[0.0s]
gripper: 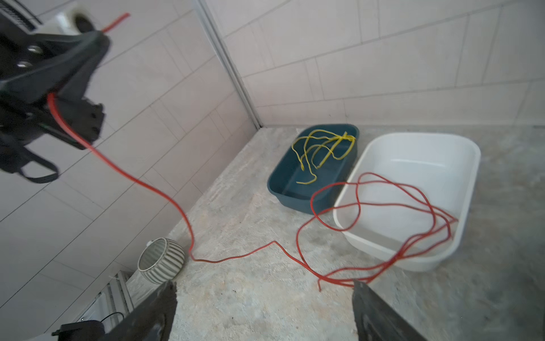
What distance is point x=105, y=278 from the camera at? Approximately 59.5 cm.
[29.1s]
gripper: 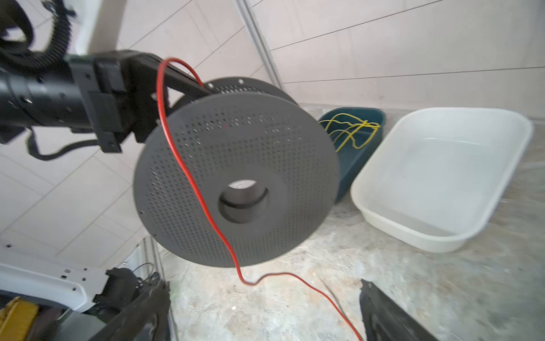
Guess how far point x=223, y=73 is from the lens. Estimated at 68.9 cm.
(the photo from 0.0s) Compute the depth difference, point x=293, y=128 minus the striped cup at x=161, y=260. 26.0 cm more distance.
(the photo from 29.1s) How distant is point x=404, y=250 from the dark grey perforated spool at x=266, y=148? It comes to 29.2 cm.
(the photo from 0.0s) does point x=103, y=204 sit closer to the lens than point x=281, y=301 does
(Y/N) N
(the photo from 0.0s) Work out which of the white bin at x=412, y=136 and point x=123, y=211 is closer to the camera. Looks like the white bin at x=412, y=136.
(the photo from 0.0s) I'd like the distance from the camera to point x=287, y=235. I'd estimate 42.9 cm.
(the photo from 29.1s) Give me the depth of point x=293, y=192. Looks like 19.3 cm.
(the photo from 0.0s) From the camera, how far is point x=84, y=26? Roughly 22.1 cm.
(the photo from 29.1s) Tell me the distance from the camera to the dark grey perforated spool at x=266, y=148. Roughly 16.1 cm from the viewpoint.
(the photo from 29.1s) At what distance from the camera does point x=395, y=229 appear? 27.8 cm from the camera.
